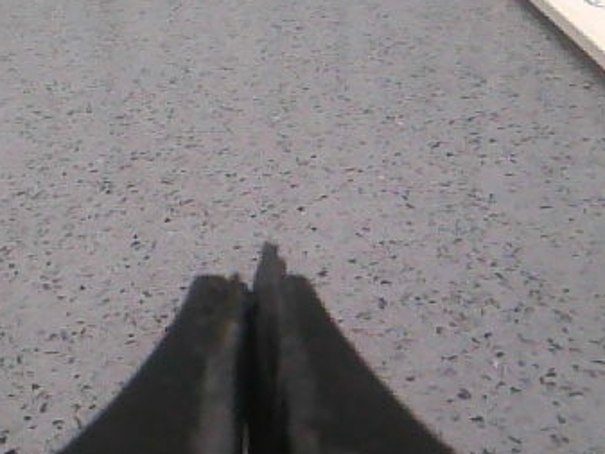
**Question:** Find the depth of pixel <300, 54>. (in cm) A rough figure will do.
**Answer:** About 37 cm from the camera.

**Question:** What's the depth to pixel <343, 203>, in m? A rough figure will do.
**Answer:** Somewhere near 0.27 m.

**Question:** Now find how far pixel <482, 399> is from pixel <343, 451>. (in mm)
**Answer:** Roughly 132 mm.

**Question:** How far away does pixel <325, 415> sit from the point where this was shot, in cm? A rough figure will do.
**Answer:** Pixel <325, 415> sits about 8 cm away.

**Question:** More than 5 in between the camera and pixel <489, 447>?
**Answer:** Yes

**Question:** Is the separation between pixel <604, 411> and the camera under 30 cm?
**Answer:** Yes

